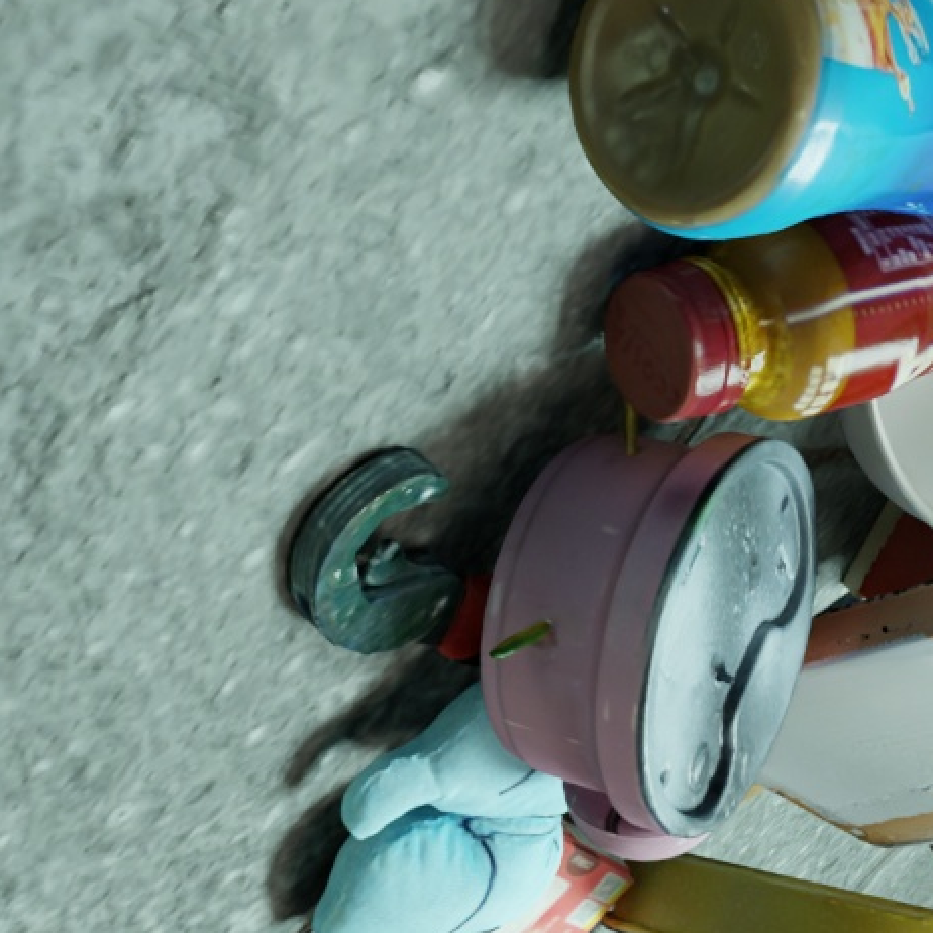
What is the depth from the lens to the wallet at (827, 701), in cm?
89.7
